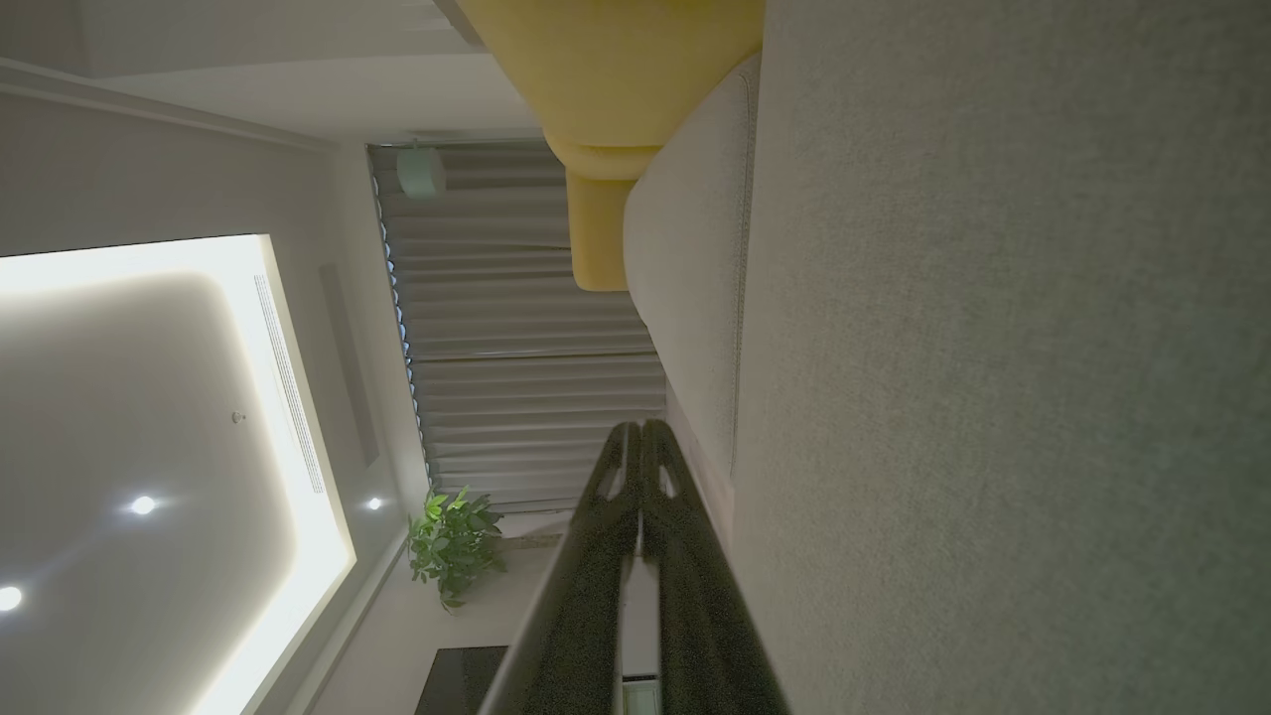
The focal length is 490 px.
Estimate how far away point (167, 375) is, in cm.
211.2
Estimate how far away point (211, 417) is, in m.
2.360
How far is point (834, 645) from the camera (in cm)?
24.2
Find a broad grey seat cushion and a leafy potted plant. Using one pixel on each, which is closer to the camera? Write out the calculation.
Broad grey seat cushion: at (992, 396), depth ≈ 14.3 cm
Leafy potted plant: at (452, 541), depth ≈ 334.3 cm
Depths: 14.3 < 334.3
Answer: broad grey seat cushion
